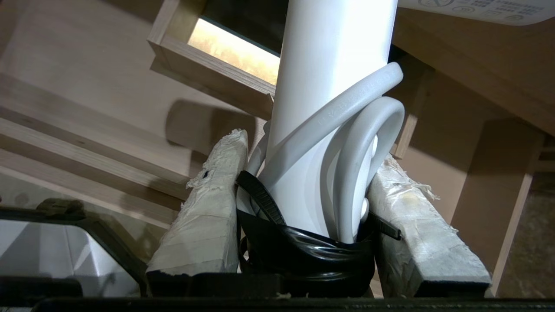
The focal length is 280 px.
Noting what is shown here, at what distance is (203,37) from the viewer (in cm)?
52.3

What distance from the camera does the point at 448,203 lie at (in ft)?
1.992

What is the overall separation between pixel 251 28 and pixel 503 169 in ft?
1.874

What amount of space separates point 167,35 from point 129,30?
124 millimetres

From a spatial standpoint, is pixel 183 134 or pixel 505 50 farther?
pixel 183 134

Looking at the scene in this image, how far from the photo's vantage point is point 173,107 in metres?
0.460

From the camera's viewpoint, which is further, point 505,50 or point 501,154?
point 501,154

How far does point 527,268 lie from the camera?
0.531 metres

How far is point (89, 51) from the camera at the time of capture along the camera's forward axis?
43.2 centimetres

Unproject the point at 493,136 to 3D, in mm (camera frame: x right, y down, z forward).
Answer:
(461, -43, 590)

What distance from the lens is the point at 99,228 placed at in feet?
1.572

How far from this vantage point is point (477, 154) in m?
0.608

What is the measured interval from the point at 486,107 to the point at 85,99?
2.583 ft

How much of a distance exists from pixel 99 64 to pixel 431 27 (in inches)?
18.74

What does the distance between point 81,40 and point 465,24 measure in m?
0.527

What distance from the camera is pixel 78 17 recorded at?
429 millimetres

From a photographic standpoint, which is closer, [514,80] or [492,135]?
[514,80]

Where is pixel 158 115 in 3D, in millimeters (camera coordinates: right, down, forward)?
(-193, -68, 455)

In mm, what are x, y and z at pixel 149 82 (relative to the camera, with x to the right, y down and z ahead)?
(-208, -121, 451)

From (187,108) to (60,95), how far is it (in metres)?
0.186

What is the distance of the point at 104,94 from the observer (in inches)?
17.19
